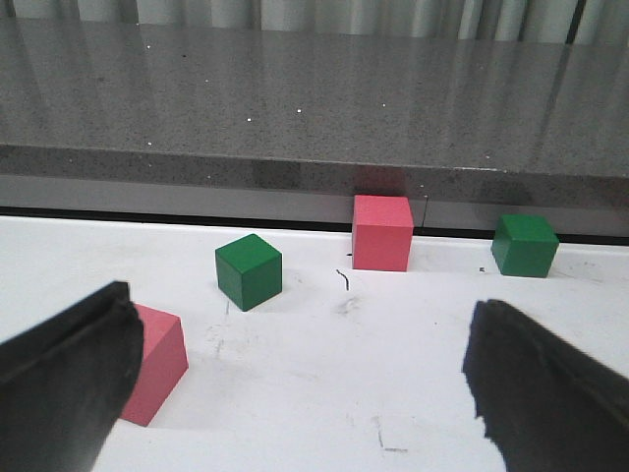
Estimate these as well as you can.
(1) As seen in the photo, which lies farther from the camera: the spot at pixel (58, 223) or the spot at pixel (243, 332)? Use a full sentence.
Solution: Between the spot at pixel (243, 332) and the spot at pixel (58, 223), the one that lies farther from the camera is the spot at pixel (58, 223).
(2) What distance is the spot at pixel (290, 117) from the camera at? (in inches) Use a full sentence.
Solution: The estimated depth of the spot at pixel (290, 117) from the camera is 25.2 inches.
(3) Let me check the distance from the spot at pixel (243, 332) to the spot at pixel (192, 273). (in inches) Use a full sentence.
Solution: The vector from the spot at pixel (243, 332) to the spot at pixel (192, 273) has a length of 4.1 inches.
